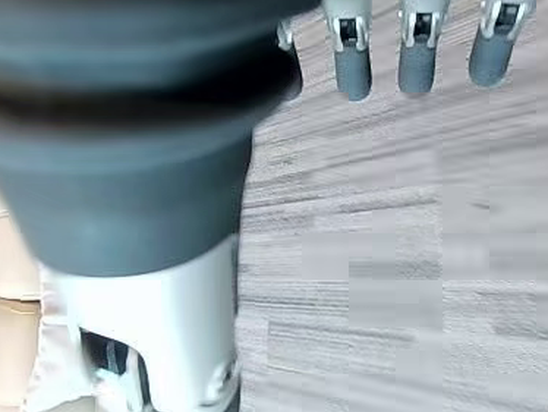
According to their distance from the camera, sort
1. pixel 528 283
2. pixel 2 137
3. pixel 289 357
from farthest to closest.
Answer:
pixel 289 357
pixel 528 283
pixel 2 137

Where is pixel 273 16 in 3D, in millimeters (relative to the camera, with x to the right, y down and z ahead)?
(0, -25, 60)

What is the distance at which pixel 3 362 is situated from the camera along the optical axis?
1052 millimetres

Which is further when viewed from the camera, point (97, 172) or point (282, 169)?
point (282, 169)

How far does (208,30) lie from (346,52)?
0.093 m

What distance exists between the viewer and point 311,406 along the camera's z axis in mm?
871

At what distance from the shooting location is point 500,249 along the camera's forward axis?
0.632 metres

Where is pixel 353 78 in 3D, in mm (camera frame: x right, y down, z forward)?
(27, -42, 150)

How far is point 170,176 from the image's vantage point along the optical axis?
0.066 m

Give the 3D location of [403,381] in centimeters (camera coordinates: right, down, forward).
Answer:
(20.9, 28.0, 73.2)

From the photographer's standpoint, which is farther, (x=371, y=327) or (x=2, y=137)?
(x=371, y=327)

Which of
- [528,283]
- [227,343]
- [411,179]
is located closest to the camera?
[227,343]

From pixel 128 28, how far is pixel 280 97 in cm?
2.3

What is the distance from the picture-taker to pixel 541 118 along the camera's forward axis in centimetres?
60.1

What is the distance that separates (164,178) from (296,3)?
3.0 cm

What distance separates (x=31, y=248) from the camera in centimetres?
7.6

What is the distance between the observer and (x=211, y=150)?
65 millimetres

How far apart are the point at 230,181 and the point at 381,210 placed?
29.06 inches

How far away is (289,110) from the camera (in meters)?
0.981

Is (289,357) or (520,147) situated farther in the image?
(289,357)

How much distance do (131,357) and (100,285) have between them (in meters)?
0.018

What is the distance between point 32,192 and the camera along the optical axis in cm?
6.6

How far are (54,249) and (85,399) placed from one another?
118.6cm
